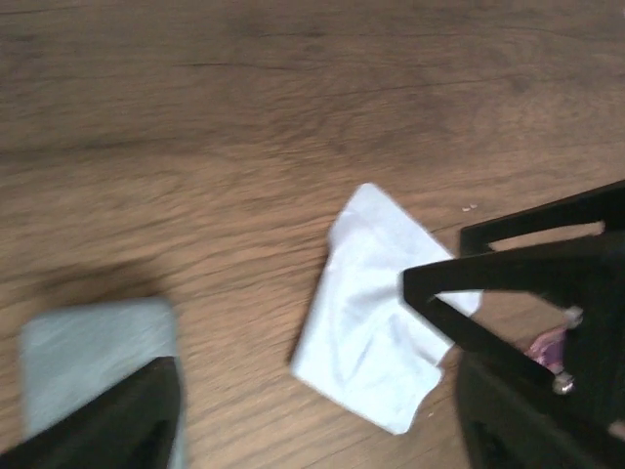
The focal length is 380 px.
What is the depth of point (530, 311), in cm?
32.2
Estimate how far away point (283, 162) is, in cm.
25.3
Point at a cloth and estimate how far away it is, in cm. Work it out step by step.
Location: (367, 352)
Opposite edges: (354, 413), (410, 218)
Size in the image = √((410 − 354)² + (413 − 218)²) = 203 px
Actual size ≈ 14.2 cm
Distance from the camera = focal length × actual size / size in the image = 380 × 14.2 / 203 = 26.6 cm
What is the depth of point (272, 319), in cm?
24.4
